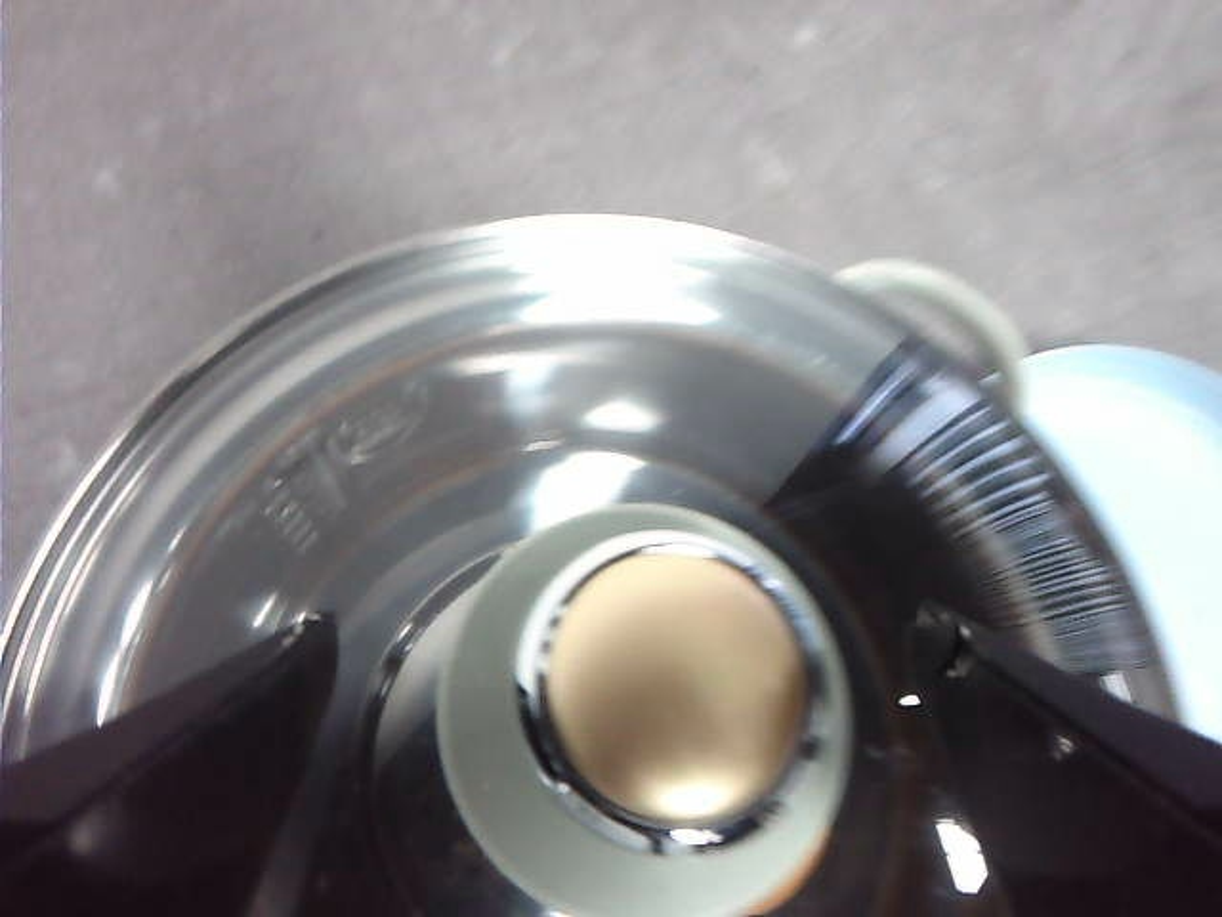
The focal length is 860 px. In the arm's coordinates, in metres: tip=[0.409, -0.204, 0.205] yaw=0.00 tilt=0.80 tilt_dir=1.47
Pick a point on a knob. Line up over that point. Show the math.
Knob: pixel (671, 698)
Going straight down, the gripper lands at: (624, 635)
Error right in the picture ≈ 0.007 m
Error up in the picture ≈ -0.009 m
Picture right, in the arm's axes = (cos(yaw), sin(yaw)) = (cos(0.00), sin(0.00)) = (1.000, 0.000)
Picture up, in the arm's axes = (-sin(yaw), cos(yaw)) = (0.000, 1.000)
Move = error right × picture right + error up × picture up = 0.007 × (1.000, 0.000) + (-0.009) × (0.000, 1.000) = (0.007, -0.009) m
New position = tip + move = (0.409, -0.204) + (0.007, -0.009) = (0.416, -0.213) m
Distance to move = √(0.007² + (-0.009)²) = 0.011 m
Lined up before moving (within 0.02 m)? 0.011 < 0.02, so yes
